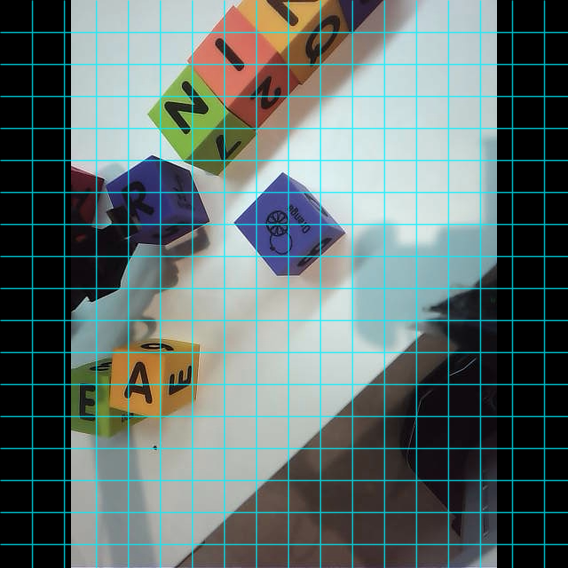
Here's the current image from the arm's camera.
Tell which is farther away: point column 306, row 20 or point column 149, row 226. point column 149, row 226
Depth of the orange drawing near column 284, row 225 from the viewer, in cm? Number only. 28
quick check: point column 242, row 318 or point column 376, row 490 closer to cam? point column 242, row 318
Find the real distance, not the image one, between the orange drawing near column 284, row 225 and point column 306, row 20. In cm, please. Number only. 14
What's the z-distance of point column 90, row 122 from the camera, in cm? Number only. 40
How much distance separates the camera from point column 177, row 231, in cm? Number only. 35
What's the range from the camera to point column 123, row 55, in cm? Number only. 38
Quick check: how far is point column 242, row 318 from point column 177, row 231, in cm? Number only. 9
